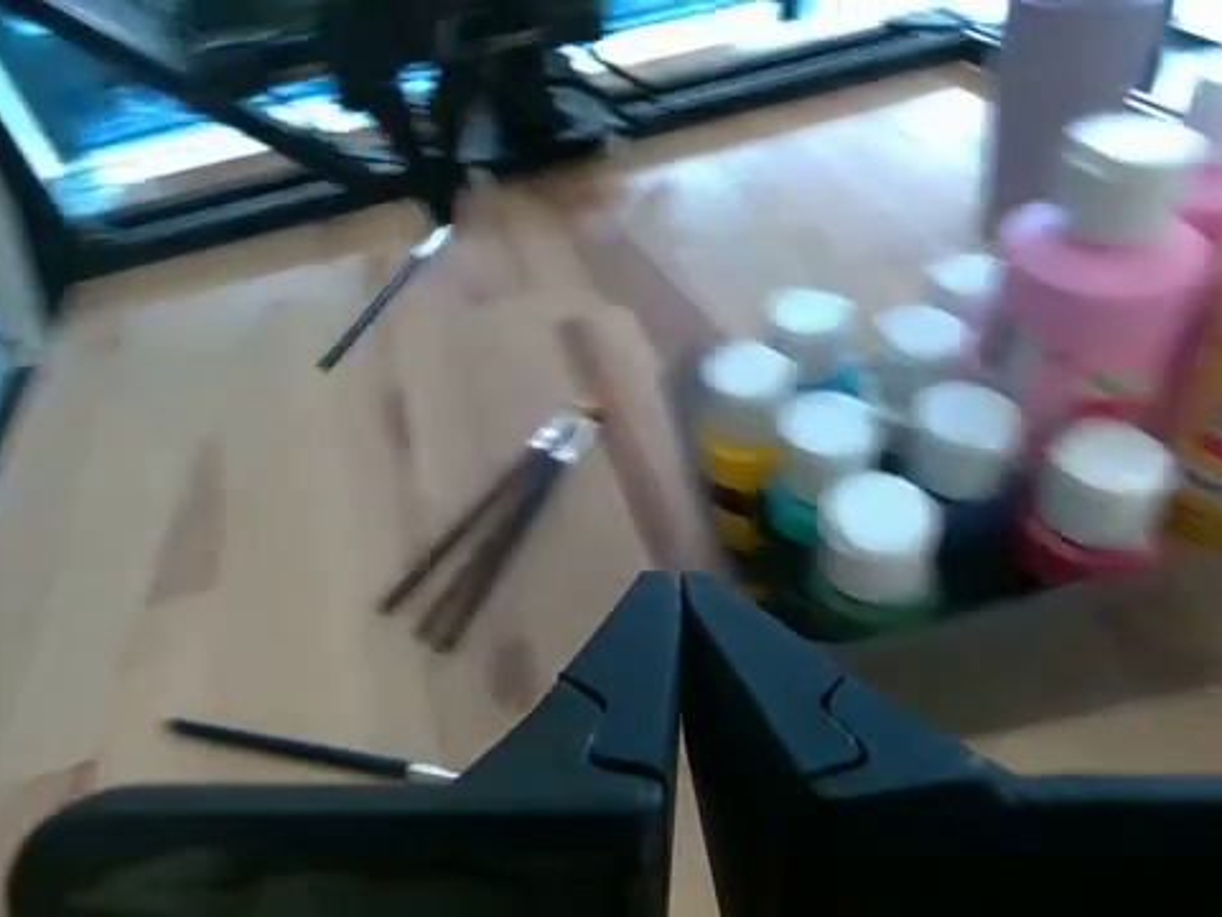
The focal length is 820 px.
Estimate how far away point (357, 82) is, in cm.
35.7
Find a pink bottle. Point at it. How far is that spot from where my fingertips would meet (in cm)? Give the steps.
Where the fingertips would meet: pixel (688, 599), depth ~ 10.9 cm
Pink bottle: pixel (1106, 255), depth ~ 20.8 cm
Forward = object depth - fingertip depth = 20.8 - 10.9 = 9.9 cm
Right of the fingertips ~ 11.6 cm
Down from the fingertips ~ -7.0 cm
Total distance = sqrt(forward**2 + right**2 + down**2) = sqrt(9.9**2 + 11.6**2 + (-7.0)**2) = 16.8 cm
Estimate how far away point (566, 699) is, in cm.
6.8
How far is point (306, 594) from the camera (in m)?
0.35
